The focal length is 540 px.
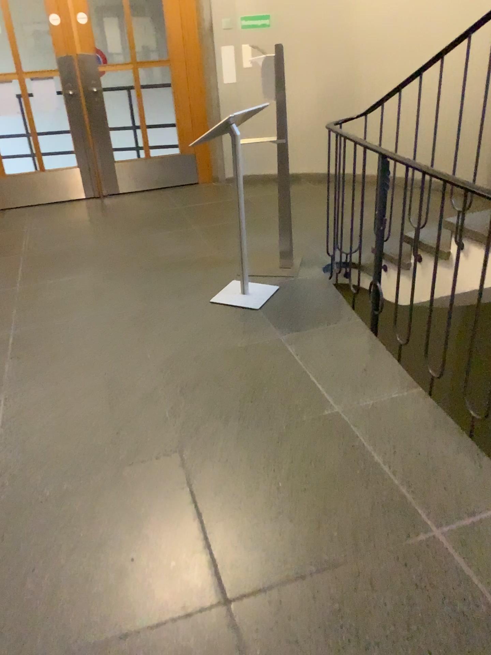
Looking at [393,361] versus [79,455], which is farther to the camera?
[393,361]

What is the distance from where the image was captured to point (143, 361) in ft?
8.93

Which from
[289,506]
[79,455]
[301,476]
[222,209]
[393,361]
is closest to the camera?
[289,506]

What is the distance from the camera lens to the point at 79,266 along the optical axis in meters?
3.93

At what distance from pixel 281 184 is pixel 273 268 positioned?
0.55m

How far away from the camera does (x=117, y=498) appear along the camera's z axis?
1.90m

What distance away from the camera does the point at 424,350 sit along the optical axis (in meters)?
2.39

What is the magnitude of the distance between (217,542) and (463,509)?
811mm

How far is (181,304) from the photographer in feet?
10.7

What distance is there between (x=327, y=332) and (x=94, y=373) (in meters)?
1.20

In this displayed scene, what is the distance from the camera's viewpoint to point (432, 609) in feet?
4.87

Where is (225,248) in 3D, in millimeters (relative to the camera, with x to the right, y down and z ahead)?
(-146, -543, 4074)

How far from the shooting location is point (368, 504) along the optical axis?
71.7 inches

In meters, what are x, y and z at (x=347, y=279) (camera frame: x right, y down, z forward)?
(0.66, -0.26, 3.46)

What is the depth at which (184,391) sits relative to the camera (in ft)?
8.10

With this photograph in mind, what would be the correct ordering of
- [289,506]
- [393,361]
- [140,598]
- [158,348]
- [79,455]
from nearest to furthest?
[140,598] → [289,506] → [79,455] → [393,361] → [158,348]

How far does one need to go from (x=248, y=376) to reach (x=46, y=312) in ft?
4.81

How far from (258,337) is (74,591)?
1.56m

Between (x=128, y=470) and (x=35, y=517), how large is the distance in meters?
0.35

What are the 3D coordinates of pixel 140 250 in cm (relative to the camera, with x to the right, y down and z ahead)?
(-79, -53, 412)

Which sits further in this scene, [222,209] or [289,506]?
[222,209]

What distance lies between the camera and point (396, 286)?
306 centimetres

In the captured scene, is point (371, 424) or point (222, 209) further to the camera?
point (222, 209)
